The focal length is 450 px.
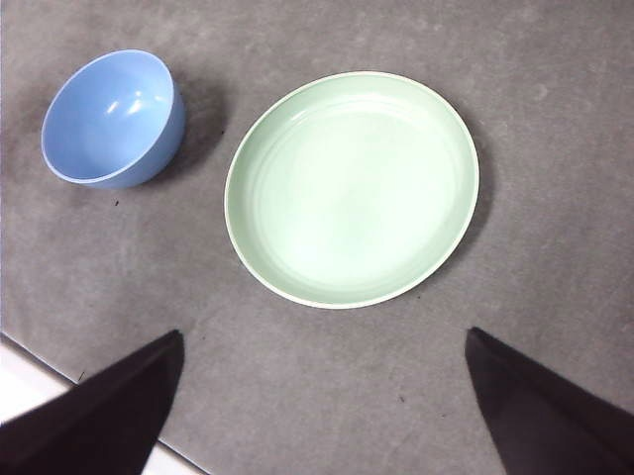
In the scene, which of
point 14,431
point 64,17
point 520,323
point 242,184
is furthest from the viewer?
point 64,17

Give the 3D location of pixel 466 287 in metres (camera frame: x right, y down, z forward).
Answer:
(0.102, 0.037, 0.322)

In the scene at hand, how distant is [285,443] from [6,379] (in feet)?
0.87

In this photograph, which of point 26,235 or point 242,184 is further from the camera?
point 26,235

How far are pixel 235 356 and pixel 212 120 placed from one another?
22.9 centimetres

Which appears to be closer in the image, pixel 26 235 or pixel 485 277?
pixel 485 277

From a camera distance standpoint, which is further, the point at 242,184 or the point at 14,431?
the point at 242,184

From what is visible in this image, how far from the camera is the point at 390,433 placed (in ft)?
0.99

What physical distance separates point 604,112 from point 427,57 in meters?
0.15

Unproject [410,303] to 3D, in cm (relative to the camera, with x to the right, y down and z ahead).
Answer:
(6.3, 4.9, 32.8)

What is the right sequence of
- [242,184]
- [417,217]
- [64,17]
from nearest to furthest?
[417,217] → [242,184] → [64,17]

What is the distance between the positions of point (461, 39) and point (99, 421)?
0.41 metres

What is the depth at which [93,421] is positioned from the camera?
83mm

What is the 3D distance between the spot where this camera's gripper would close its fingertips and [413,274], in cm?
20.5

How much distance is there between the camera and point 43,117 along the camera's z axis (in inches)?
19.66

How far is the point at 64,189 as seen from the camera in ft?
1.49

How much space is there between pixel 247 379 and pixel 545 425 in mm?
283

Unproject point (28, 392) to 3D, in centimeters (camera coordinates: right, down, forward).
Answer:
(-25.5, 13.5, 38.4)

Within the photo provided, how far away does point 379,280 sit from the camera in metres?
0.33

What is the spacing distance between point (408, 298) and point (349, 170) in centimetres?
11.7

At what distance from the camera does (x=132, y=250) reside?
40.8 centimetres

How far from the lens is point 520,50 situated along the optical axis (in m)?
0.38

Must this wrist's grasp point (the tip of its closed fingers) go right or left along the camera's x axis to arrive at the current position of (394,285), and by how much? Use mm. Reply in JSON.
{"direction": "right", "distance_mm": 49}

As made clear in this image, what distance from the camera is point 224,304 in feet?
1.20

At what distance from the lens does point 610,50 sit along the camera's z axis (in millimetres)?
354

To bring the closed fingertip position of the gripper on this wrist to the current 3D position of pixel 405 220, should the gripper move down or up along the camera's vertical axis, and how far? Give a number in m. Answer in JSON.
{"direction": "up", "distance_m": 0.042}

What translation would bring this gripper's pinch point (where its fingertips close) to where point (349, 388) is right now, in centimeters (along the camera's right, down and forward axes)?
(1.6, 7.9, 19.6)
